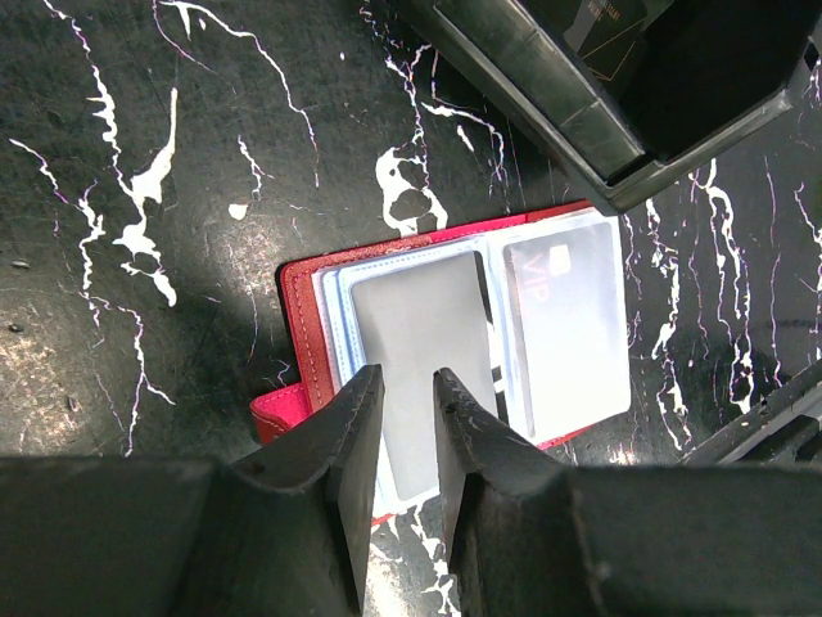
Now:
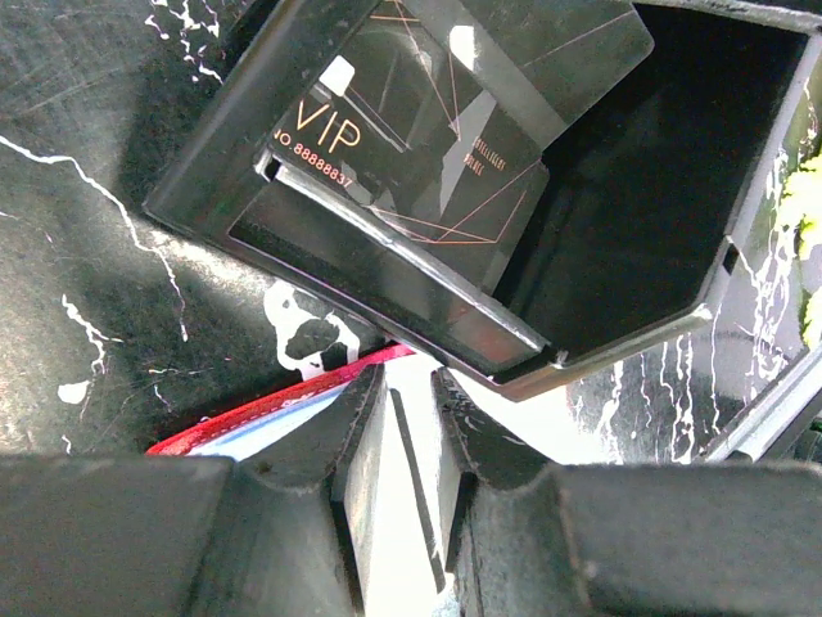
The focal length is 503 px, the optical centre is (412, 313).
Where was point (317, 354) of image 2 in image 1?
[414, 219]
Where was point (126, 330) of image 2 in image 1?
[277, 171]
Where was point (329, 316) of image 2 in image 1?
[424, 189]
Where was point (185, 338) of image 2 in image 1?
[317, 185]
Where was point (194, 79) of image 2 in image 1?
out of view
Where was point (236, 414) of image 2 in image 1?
[350, 254]
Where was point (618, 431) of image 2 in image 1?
[675, 355]
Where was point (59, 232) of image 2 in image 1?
[241, 87]
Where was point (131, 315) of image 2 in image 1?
[282, 160]
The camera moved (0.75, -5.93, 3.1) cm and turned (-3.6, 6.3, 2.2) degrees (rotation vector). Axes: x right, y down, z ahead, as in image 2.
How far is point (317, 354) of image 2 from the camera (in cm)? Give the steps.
Same point in image 1: (414, 219)
Lens distortion: small
Corrected for the turn = (414, 219) rotated by (3.6, -6.3, -2.2) degrees = (354, 186)
Disparity in y = 186 - 354 = -168 px
Pixels from centre = 186 - 313 = -127 px
Depth = (focal length * move down - pixels from centre * move ahead) / disparity = (503 * (-5.93) - (-127) * 3.1) / (-168) = (-2982.79 - (-393.7)) / (-168) = -2589.09 / (-168) = 15.4 cm
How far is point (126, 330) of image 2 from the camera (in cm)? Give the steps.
Same point in image 1: (277, 171)
Lens distortion: small
Corrected for the turn = (277, 171) rotated by (3.6, -6.3, -2.2) degrees = (206, 137)
Disparity in y = 137 - 330 = -193 px
Pixels from centre = 137 - 313 = -176 px
Depth = (focal length * move down - pixels from centre * move ahead) / disparity = (503 * (-5.93) - (-176) * 3.1) / (-193) = (-2982.79 - (-545.6)) / (-193) = -2437.19 / (-193) = 12.6 cm
